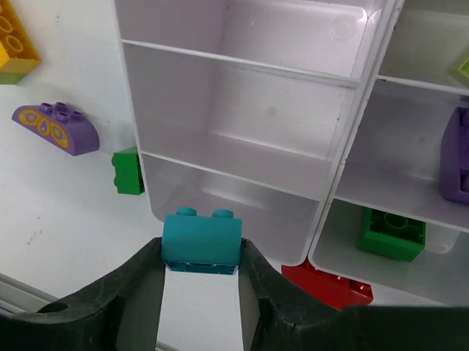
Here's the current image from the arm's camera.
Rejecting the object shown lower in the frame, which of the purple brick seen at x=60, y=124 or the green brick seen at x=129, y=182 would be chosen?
the purple brick
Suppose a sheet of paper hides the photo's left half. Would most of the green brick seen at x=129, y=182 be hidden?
yes
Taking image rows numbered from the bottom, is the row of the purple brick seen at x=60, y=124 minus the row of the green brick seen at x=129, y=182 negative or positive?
positive
